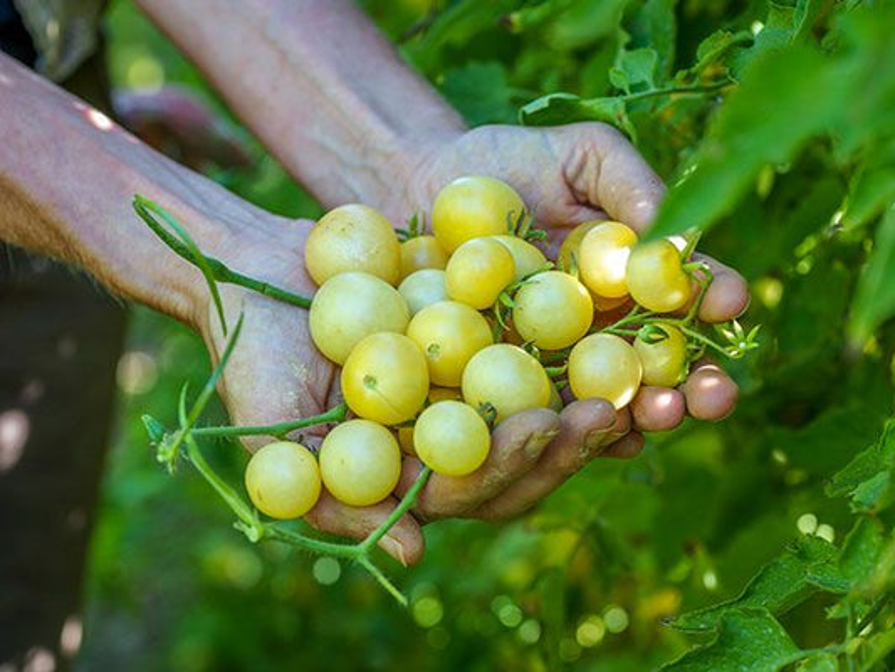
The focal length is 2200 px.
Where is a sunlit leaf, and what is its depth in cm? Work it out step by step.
Position in the image: (778, 583)
Endpoints: (679, 629), (835, 556)
Size in pixels = sqrt((835 - 679)^2 + (629 - 556)^2) = 172 px
True size: about 5.2 cm
Distance from the camera = focal length * true size / size in pixels = 2200 * 5.2 / 172 = 66.5 cm
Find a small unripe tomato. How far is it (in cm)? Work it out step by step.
Position in the image: (353, 313)
Endpoints: (311, 331), (400, 294)
Size in pixels = sqrt((400 - 311)^2 + (331 - 294)^2) = 96 px
True size: about 3.4 cm
Distance from the camera = focal length * true size / size in pixels = 2200 * 3.4 / 96 = 77.9 cm
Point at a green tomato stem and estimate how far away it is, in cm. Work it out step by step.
Position in the image: (205, 261)
Endpoints: (133, 204), (309, 306)
Size in pixels = sqrt((309 - 133)^2 + (306 - 204)^2) = 203 px
True size: about 7.0 cm
Distance from the camera = focal length * true size / size in pixels = 2200 * 7.0 / 203 = 75.9 cm
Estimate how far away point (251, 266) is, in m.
0.828
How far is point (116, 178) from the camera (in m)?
0.868
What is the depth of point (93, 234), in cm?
85.8
